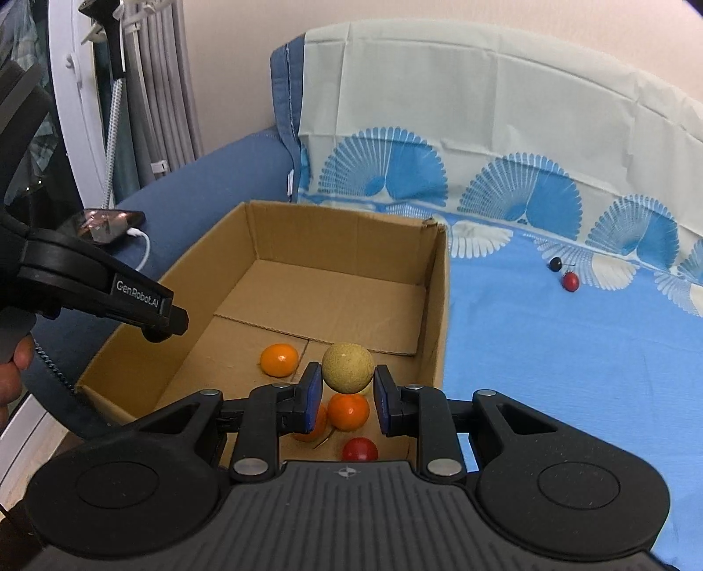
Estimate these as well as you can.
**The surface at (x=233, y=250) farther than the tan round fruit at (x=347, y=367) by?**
12.0 inches

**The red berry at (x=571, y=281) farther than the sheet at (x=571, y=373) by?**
4.4 inches

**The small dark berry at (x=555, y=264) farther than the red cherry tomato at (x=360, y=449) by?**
9.9 inches

